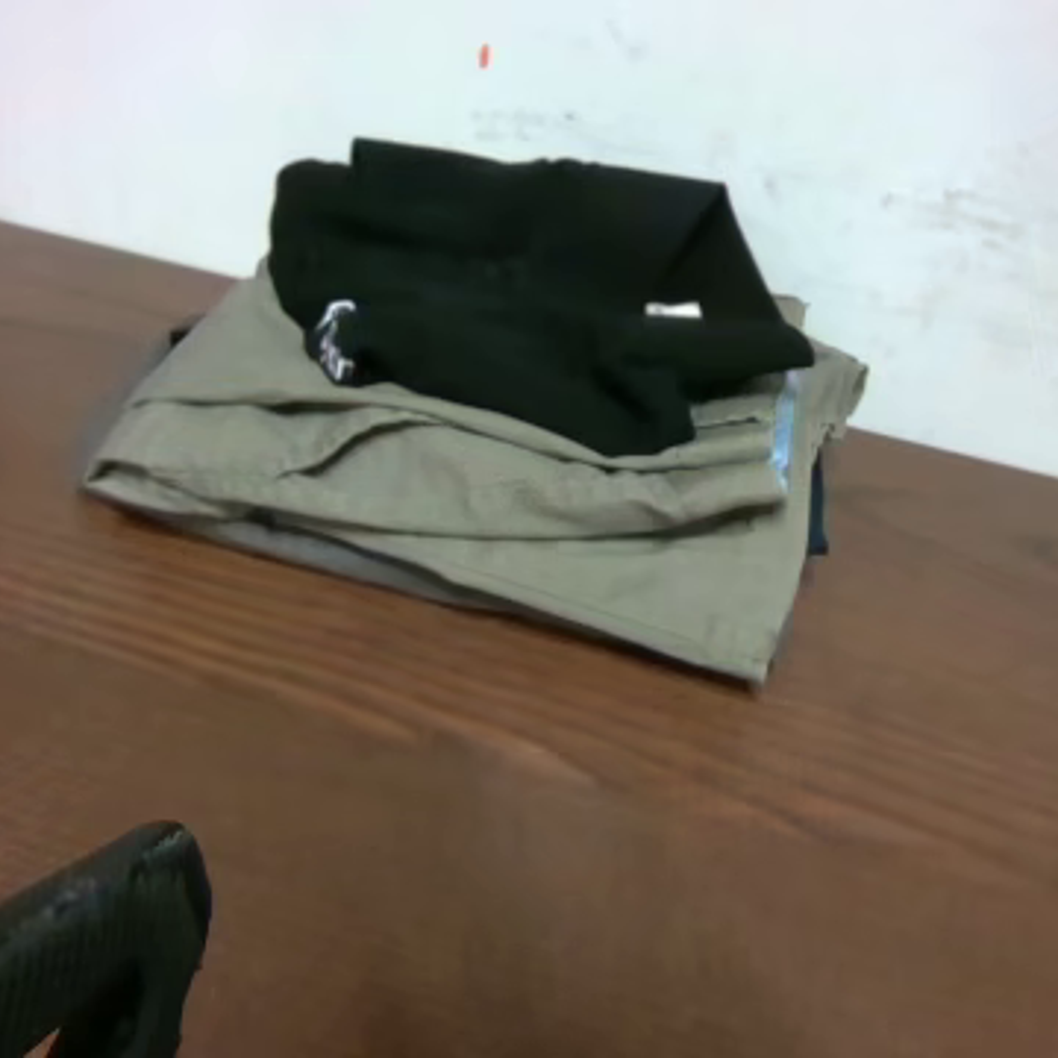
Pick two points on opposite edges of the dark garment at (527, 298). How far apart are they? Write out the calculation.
True size ≈ 24.0 cm
Edges: (268, 262), (803, 338)
Size in pixels = √((803 - 268)² + (338 - 262)²) = 540 px
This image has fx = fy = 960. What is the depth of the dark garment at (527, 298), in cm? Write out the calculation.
Depth = focal length × true size / size in pixels = 960 × 24.0 / 540 = 42.7 cm
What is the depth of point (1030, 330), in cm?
55.9
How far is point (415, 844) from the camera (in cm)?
28.6
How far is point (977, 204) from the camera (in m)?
0.527
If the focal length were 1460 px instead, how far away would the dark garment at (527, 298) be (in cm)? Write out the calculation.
Depth = focal length × true size / size in pixels = 1460 × 24.0 / 540 = 64.9 cm
